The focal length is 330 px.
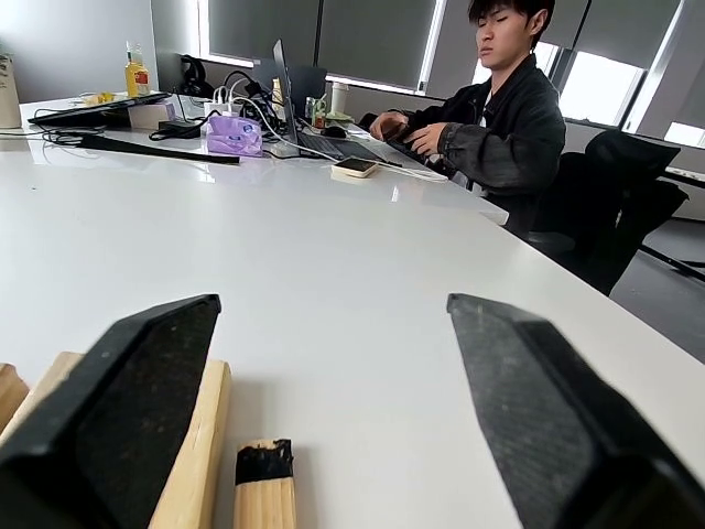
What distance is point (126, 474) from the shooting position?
0.06 meters

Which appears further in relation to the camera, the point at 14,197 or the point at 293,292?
the point at 14,197

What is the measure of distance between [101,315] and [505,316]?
0.833 feet

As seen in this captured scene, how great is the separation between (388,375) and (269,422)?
81 mm

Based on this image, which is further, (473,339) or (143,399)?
(473,339)

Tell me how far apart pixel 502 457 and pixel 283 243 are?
0.33 meters

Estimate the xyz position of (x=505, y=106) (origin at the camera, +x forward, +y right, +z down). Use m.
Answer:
(0.878, 0.415, -0.465)

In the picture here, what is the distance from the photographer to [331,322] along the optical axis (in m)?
0.26

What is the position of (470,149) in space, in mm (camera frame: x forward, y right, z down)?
(816, 303, -328)

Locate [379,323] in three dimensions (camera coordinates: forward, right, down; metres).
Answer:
(0.265, 0.026, 0.032)

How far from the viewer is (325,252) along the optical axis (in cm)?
36.5

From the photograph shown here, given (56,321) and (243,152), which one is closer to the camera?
(56,321)

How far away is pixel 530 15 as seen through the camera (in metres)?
0.85

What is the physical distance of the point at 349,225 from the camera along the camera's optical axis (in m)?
0.45

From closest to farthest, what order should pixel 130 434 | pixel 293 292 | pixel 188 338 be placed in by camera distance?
pixel 130 434
pixel 188 338
pixel 293 292

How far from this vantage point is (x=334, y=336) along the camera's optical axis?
24.4 cm

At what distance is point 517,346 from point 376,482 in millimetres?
124

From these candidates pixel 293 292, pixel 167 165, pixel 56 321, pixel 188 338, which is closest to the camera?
pixel 188 338

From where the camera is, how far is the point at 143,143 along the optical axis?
673mm

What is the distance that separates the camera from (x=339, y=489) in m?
0.15

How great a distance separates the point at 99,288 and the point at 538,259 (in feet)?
1.55

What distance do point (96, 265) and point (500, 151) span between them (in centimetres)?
83.0

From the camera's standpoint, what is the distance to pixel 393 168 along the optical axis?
2.774 feet
